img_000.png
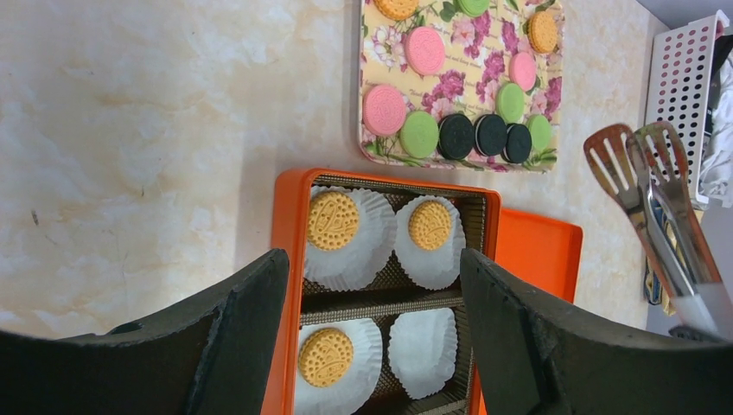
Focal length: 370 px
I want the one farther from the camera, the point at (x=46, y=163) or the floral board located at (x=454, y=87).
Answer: the floral board located at (x=454, y=87)
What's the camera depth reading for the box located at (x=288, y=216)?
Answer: approx. 0.26 m
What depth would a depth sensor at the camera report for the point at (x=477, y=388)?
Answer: approx. 0.37 m
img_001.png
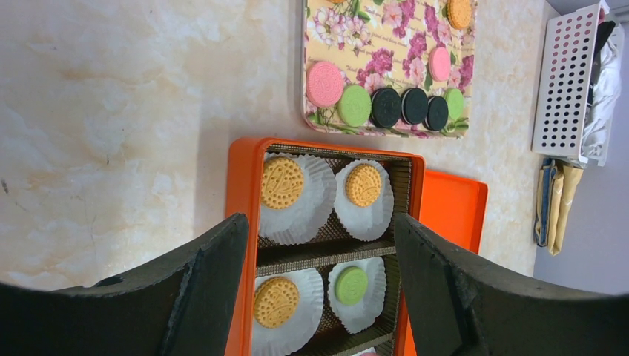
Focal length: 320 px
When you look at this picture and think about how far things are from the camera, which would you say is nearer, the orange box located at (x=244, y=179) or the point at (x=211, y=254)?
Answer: the point at (x=211, y=254)
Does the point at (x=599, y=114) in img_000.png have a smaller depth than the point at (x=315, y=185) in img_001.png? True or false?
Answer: false
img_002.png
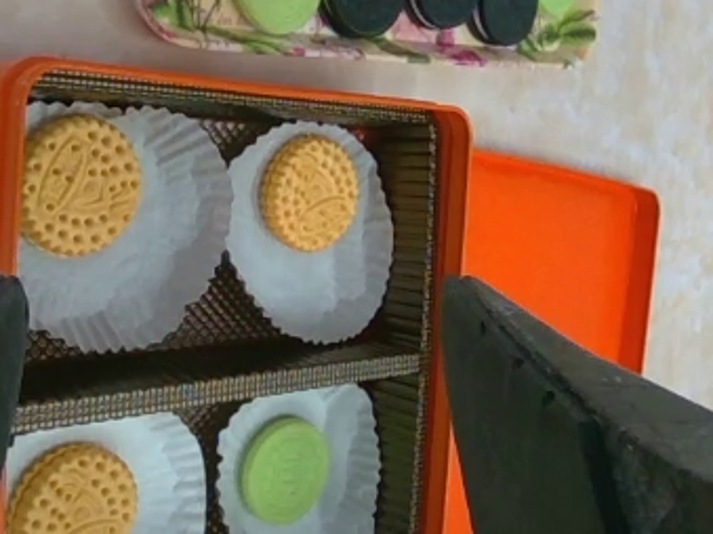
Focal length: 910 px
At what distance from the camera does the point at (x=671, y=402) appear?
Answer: approx. 0.10 m
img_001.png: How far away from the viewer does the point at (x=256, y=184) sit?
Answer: approx. 0.24 m
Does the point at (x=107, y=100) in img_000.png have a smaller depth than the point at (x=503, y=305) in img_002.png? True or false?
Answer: false
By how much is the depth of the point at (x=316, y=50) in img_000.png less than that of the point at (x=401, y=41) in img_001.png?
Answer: 0.08 m
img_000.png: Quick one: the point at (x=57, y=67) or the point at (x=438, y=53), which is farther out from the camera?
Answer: the point at (x=438, y=53)
